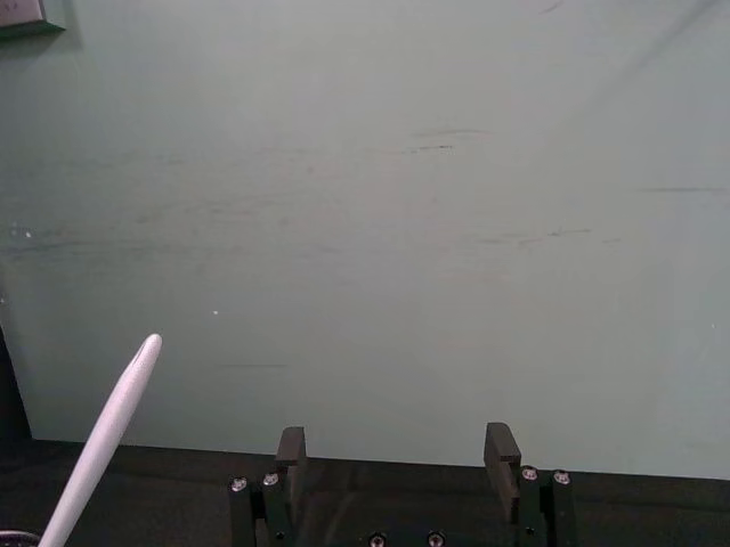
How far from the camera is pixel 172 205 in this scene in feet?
2.262

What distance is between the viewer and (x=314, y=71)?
0.610 metres

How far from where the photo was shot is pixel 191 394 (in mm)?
761

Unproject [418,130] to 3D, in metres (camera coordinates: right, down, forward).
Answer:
(0.072, -0.195, 0.605)

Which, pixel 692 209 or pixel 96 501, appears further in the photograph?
pixel 692 209

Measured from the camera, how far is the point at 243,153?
0.652 m

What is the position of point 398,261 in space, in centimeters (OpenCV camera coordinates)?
(5.0, -1.9, 64.9)

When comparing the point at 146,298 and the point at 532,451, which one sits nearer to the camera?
the point at 532,451

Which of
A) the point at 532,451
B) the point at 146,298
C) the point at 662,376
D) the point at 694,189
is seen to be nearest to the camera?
the point at 694,189

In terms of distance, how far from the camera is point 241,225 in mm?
678

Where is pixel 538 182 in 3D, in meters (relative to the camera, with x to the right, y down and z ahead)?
(0.232, -0.122, 0.595)

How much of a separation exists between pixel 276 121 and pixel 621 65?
0.451 metres

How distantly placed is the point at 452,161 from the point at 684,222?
1.017 ft

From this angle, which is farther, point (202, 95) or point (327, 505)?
point (202, 95)

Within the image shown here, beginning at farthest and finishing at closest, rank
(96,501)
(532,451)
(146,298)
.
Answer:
(146,298), (532,451), (96,501)

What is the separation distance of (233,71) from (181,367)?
0.476m

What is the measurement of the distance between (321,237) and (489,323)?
0.274m

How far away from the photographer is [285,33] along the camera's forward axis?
1.985 feet

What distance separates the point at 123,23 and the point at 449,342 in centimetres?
66.0

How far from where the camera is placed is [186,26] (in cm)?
62.5

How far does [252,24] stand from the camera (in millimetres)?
610

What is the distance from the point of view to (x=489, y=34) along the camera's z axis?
56.5 cm

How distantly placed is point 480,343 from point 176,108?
563mm
